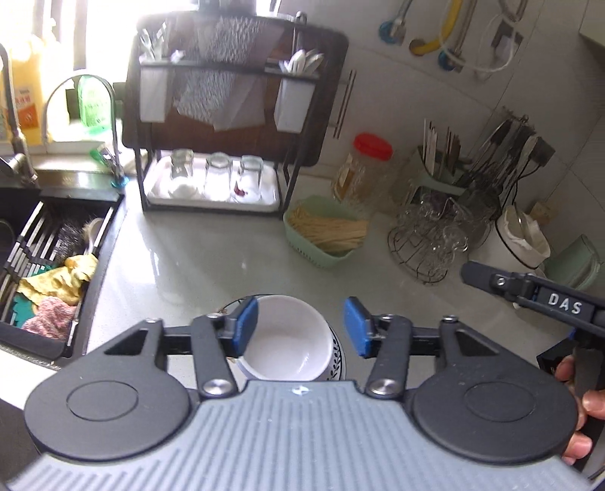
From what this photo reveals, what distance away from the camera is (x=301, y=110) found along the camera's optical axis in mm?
422

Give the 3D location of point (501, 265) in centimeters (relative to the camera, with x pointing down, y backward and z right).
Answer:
(6.7, -55.4, 47.9)

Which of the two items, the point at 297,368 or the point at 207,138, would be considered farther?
the point at 207,138

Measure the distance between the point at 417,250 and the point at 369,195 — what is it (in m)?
0.195

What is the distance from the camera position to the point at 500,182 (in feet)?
2.194

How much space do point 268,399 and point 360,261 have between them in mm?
522

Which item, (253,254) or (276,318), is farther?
(253,254)

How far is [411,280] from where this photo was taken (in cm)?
56.7

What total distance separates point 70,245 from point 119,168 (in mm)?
198

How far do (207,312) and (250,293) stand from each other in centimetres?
7.9

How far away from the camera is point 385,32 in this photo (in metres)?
0.446

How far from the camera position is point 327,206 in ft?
1.855

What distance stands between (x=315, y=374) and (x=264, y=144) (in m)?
0.430

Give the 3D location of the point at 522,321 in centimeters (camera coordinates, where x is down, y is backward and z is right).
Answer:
(23.0, -57.2, 60.0)

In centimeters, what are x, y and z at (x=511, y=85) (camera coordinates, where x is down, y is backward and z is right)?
(-41.7, -53.2, 57.7)

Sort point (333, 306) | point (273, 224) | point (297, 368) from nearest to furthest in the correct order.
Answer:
point (297, 368), point (333, 306), point (273, 224)

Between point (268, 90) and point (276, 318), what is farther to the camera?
point (268, 90)

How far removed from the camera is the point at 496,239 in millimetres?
570

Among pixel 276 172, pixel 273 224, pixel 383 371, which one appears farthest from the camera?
pixel 276 172

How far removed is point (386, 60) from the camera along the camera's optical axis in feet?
1.645

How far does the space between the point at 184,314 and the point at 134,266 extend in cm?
12.7

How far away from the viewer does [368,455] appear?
0.039 metres

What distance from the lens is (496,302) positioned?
0.594 meters
